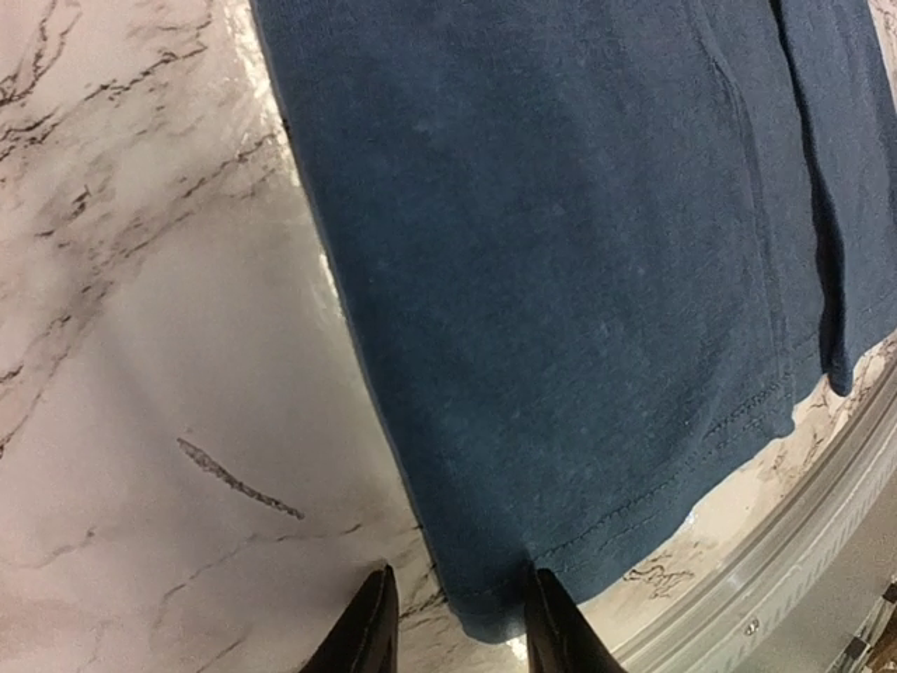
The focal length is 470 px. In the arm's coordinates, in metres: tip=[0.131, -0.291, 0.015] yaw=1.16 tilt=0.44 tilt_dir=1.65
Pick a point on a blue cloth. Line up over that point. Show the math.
Blue cloth: at (606, 218)
Spot straight below the gripper: (450, 573)
Offset right in the image ≈ 0.037 m
Offset up in the image ≈ 0.077 m
Image right, in the arm's axes = (cos(yaw), sin(yaw)) = (cos(1.16), sin(1.16)) = (0.399, 0.917)
Image up, in the arm's axes = (-sin(yaw), cos(yaw)) = (-0.917, 0.399)
Move = offset right × image right + offset up × image up = 0.037 × (0.399, 0.917) + 0.077 × (-0.917, 0.399) = (-0.056, 0.065) m
Goal = tip + move = (0.131, -0.291) + (-0.056, 0.065) = (0.075, -0.226) m
Length of the move = √((-0.056)² + 0.065²) = 0.086 m
Lined up to begin with (within 0.02 m)? 0.086 ≥ 0.02, so no
